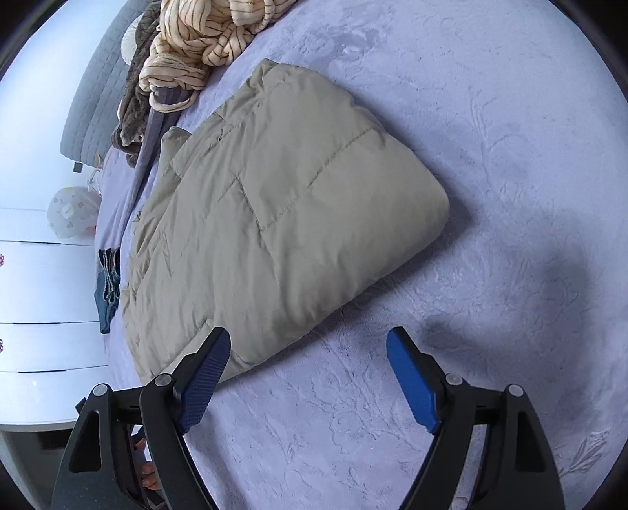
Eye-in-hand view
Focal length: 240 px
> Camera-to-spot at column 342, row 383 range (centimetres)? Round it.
~16 centimetres.
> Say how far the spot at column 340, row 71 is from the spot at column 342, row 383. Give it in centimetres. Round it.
~28 centimetres.
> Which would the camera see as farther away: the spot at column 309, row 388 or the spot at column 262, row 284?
The spot at column 309, row 388.
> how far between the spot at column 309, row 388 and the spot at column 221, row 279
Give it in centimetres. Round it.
~11 centimetres.
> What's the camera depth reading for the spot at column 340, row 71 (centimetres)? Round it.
~17 centimetres.
